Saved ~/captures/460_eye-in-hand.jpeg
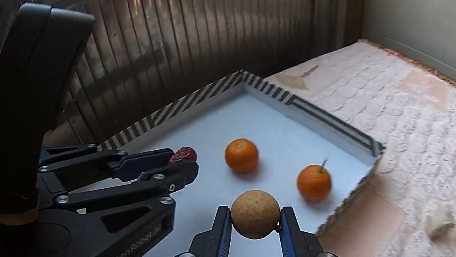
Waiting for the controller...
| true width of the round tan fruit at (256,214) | 24mm |
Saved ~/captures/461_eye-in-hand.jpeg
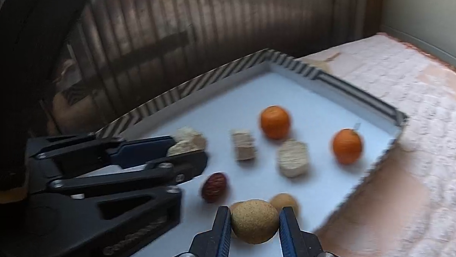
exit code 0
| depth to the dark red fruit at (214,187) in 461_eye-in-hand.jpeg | 189mm |
